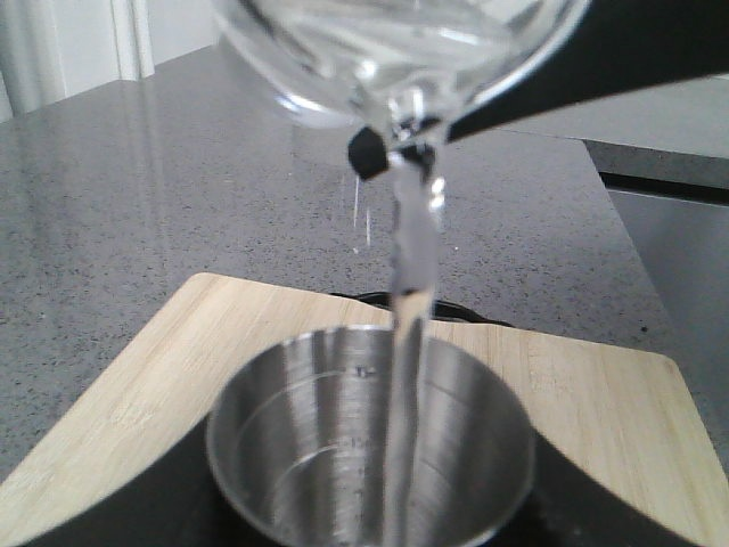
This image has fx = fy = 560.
Input: whats closer to the camera the point at (429, 367) or the point at (209, 433)
A: the point at (429, 367) B: the point at (209, 433)
Output: B
Input: How far is the point at (319, 401) located from the point at (322, 34)?
A: 0.5 in B: 2.5 in C: 1.5 in D: 0.9 in
Output: B
Input: Find the depth of the point at (658, 479).
A: 9.2 in B: 5.5 in
Output: A
Input: Roughly how far is the point at (466, 67) from the point at (429, 367) in the actual scene?
A: 2.0 in B: 1.1 in
Output: A
Input: From where this photo was taken, how far away is the point at (117, 79)?
A: 292.4 in B: 64.6 in C: 137.4 in D: 30.4 in
Output: D
